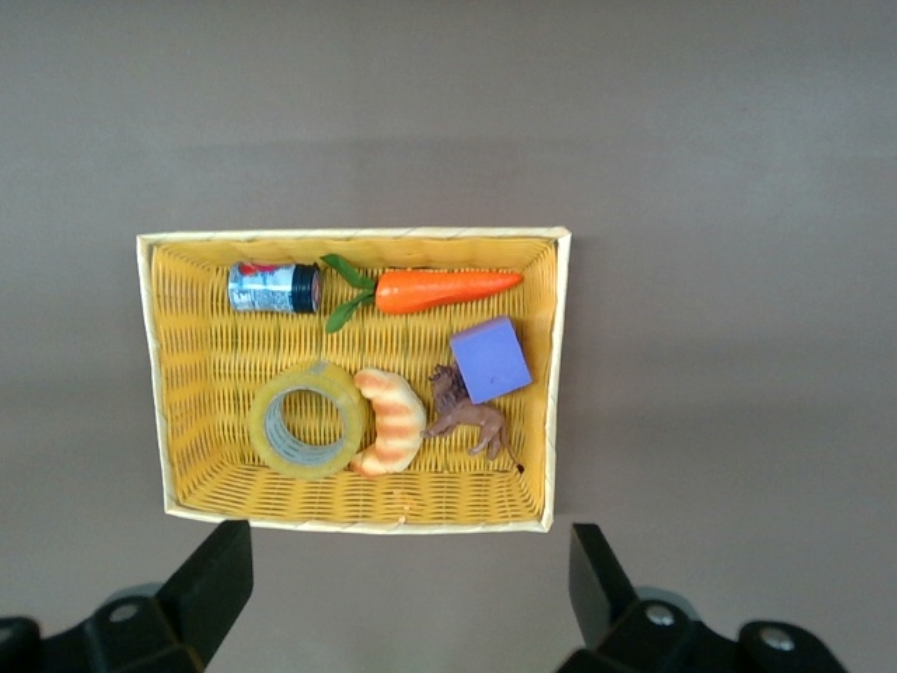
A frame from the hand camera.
The true width of the yellow basket at (216, 354) is 0.384 m.
The real width of the tape at (285, 452) is roughly 0.117 m.
From where the picture was taken, the tape at (285, 452) is about 0.545 m away.
